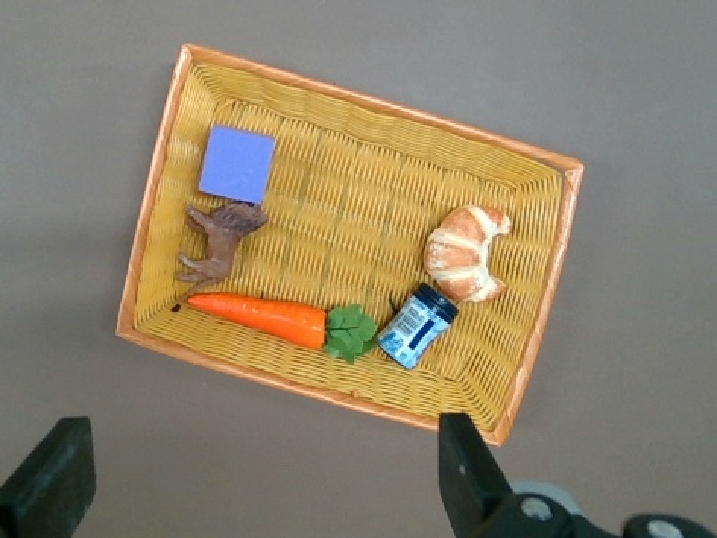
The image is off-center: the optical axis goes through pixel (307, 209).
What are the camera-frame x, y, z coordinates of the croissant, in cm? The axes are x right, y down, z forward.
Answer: (14.3, 3.7, 55.9)
